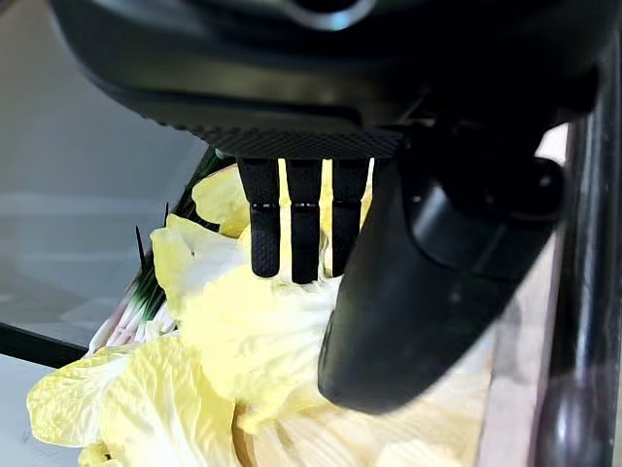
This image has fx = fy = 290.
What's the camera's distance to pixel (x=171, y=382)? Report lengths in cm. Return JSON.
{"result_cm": 19.3}
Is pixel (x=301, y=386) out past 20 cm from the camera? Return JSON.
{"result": false}
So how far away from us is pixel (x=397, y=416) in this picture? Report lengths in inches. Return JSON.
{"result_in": 5.6}
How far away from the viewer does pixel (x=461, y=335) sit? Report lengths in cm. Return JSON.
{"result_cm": 6.4}
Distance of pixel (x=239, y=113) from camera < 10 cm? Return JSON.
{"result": true}
